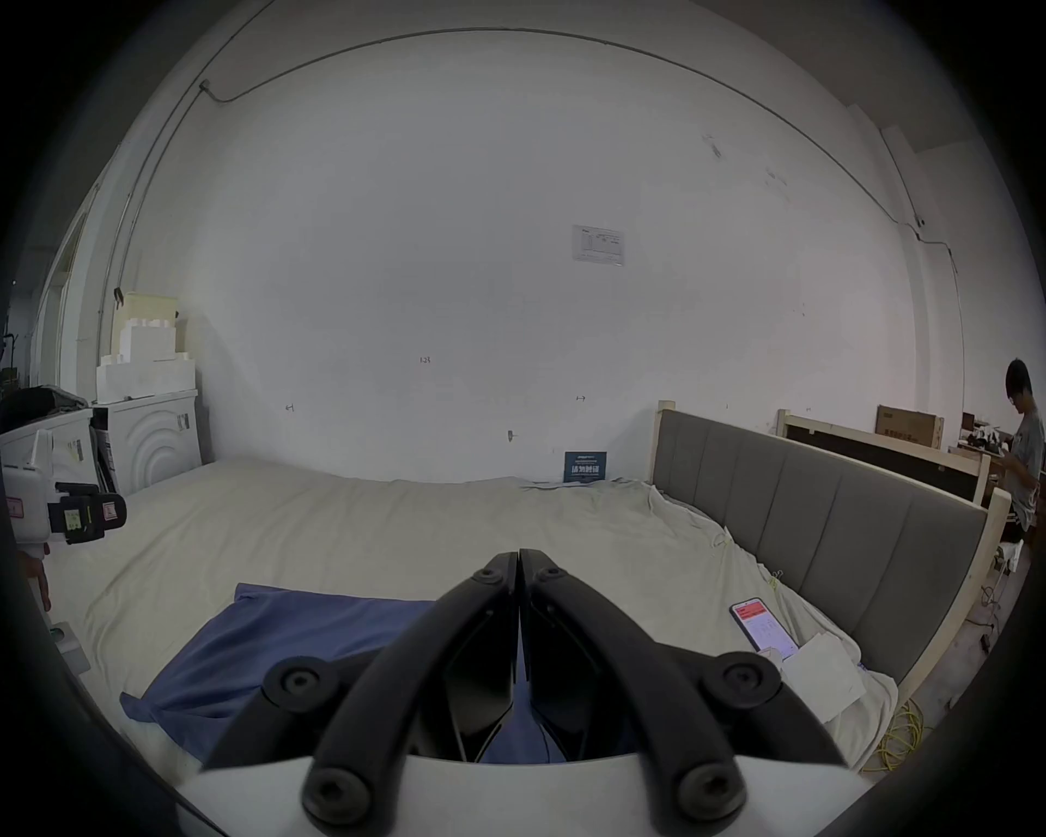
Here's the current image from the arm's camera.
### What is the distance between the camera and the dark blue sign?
123.5 cm

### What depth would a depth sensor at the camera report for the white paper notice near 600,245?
110.9 cm

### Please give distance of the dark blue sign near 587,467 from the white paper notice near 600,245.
91.2 cm

